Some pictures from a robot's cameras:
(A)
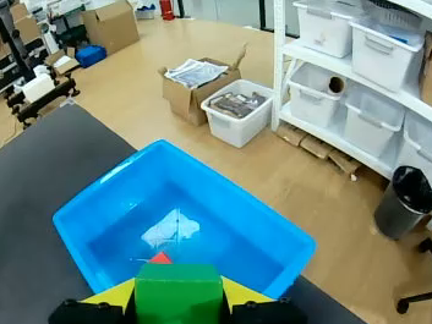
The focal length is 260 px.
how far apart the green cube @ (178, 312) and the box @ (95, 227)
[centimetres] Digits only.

25.1

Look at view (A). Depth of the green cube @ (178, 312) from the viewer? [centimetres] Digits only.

8.7

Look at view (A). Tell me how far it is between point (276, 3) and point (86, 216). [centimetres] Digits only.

122.7

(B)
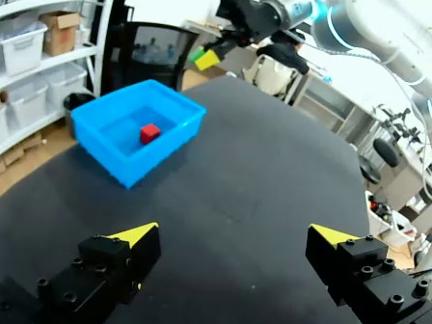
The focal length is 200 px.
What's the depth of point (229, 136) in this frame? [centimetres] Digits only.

51.5

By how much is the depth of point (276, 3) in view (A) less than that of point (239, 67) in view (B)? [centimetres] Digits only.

192.4

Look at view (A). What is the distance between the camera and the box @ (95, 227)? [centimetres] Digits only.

29.6

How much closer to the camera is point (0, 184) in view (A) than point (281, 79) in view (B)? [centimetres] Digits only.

149.7

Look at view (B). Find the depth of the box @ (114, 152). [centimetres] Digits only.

26.5

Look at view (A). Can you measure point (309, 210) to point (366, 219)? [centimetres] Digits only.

30.4

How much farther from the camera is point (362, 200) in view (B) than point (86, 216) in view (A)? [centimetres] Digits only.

22.5

